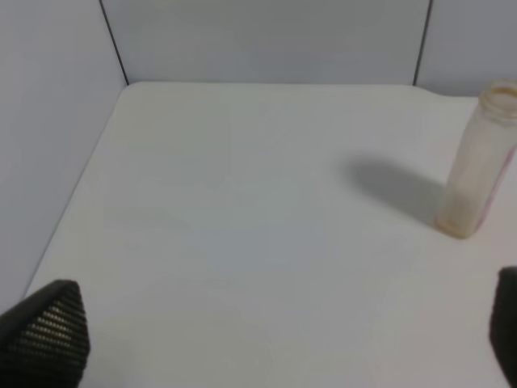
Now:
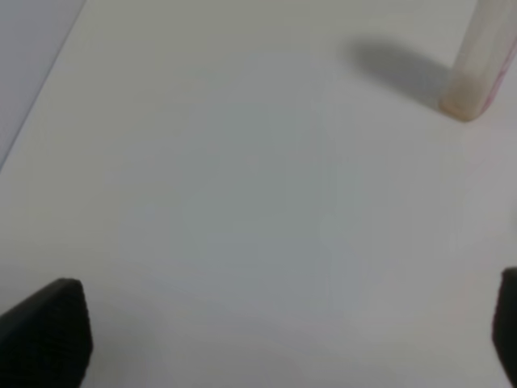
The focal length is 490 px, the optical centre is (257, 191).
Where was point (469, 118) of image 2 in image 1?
[464, 236]
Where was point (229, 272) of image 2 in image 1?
out of view
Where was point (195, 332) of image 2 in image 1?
out of view
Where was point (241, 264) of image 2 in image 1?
out of view
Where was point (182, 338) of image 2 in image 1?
out of view
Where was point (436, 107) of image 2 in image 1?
[432, 225]
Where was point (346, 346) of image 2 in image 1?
out of view
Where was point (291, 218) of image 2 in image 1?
[297, 349]
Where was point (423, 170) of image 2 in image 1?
[423, 293]
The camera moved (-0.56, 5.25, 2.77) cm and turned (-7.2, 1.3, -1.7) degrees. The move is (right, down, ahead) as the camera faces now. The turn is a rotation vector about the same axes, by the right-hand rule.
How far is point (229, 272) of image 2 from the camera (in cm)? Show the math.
Same point in image 1: out of view, so can't triangulate
Depth by eye ≈ 32.9 cm
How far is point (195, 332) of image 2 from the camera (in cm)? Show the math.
Same point in image 1: out of view, so can't triangulate
Depth by eye ≈ 30.2 cm
